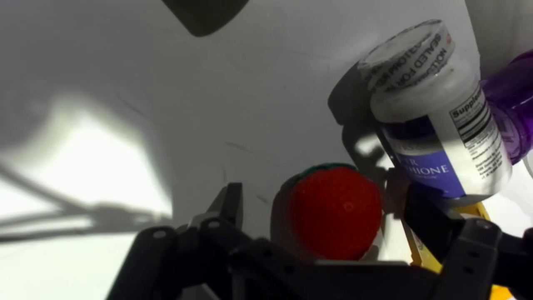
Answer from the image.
Operator: What translation vector, in inches, points from the camera to the bottle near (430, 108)? Axes: x forward, y right, z up.
Robot: 4.9, 2.6, 0.7
